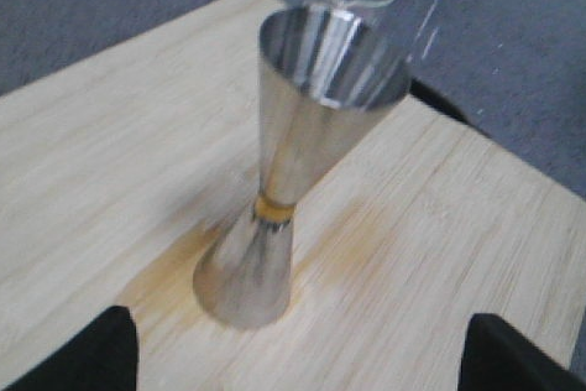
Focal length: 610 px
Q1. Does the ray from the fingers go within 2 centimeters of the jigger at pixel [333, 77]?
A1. no

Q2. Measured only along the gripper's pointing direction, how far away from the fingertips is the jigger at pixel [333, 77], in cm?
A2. The jigger at pixel [333, 77]: 10.5 centimeters.

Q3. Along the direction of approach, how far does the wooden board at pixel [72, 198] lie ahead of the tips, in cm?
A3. About 14.3 centimeters.

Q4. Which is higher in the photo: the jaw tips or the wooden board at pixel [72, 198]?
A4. In the photo, the wooden board at pixel [72, 198] appears higher than the jaw tips.

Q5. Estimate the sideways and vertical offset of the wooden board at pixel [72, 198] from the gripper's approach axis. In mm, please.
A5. It's 96 millimeters left and 26 millimeters down.

